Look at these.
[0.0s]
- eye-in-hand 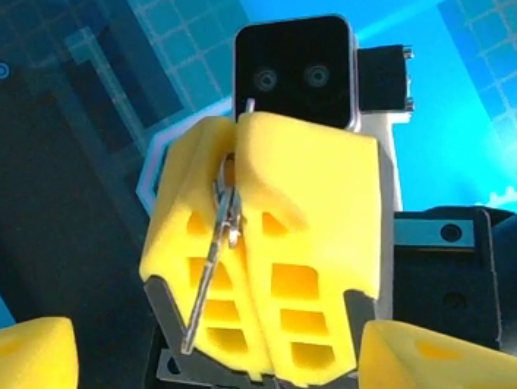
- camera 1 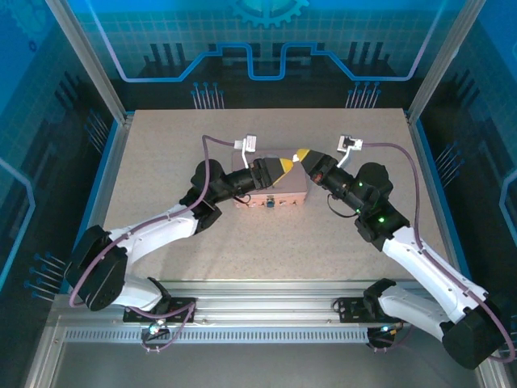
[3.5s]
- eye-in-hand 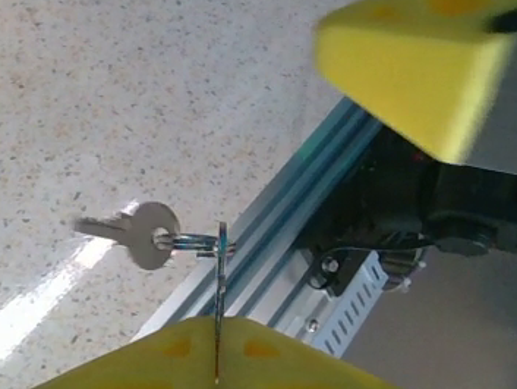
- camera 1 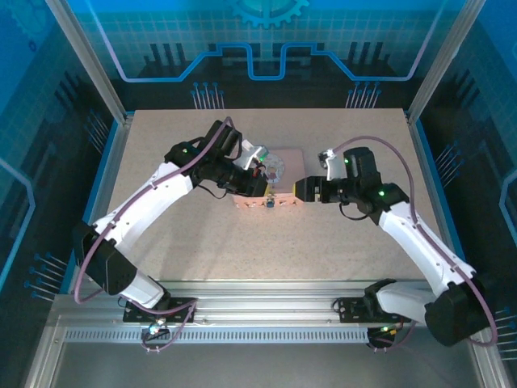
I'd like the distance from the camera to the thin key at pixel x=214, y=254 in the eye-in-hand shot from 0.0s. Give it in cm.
10.9 cm
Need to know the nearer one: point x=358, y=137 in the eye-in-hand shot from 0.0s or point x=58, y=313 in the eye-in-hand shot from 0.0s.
Point x=358, y=137 in the eye-in-hand shot from 0.0s
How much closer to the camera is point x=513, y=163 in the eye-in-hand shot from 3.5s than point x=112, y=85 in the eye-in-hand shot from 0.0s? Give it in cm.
50.3 cm
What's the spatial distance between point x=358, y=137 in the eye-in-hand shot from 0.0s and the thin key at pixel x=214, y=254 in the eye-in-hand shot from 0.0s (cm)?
3.8 cm
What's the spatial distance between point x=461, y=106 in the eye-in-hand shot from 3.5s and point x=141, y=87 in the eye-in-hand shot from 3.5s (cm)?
28.1 cm
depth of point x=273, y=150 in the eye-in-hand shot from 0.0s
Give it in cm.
10.5 cm
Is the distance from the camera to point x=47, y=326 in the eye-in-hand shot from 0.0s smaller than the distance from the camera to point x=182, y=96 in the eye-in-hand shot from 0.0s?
Yep
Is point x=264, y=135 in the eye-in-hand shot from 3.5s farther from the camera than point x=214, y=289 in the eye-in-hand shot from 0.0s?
Yep
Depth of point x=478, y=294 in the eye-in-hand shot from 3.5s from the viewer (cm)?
69.3 cm
